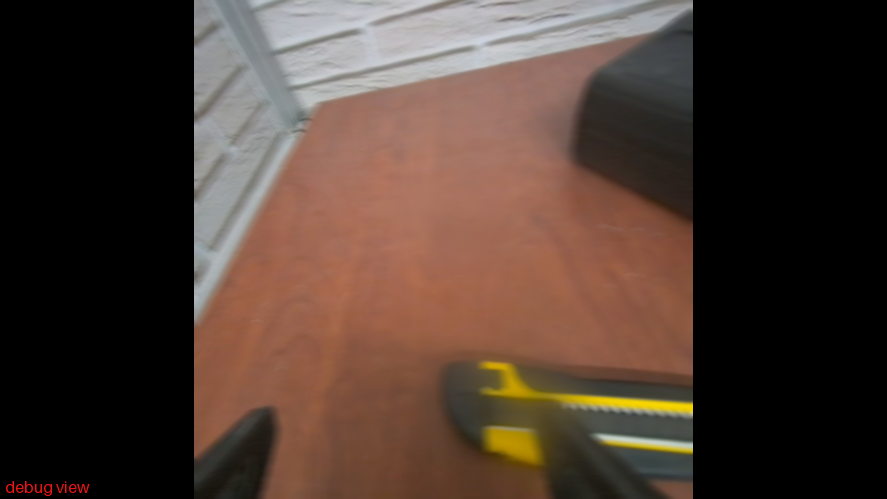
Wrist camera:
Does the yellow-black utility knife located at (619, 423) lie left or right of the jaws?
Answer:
right
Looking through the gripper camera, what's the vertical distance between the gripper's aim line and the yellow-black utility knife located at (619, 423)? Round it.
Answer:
3 centimetres down
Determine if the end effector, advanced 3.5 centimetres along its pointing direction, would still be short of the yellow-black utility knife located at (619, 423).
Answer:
no
